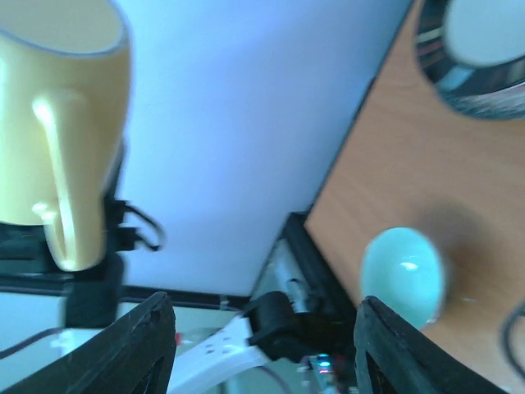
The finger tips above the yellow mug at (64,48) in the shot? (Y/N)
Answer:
N
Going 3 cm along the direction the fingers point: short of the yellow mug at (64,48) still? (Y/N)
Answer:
Y
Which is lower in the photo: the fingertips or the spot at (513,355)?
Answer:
the spot at (513,355)
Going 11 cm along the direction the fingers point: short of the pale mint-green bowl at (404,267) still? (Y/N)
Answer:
Y
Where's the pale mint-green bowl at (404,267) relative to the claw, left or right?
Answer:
right
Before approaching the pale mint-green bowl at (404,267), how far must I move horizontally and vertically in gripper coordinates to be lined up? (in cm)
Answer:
17.1 cm to the right; 18.9 cm down
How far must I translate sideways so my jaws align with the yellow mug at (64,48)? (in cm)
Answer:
6.9 cm to the left
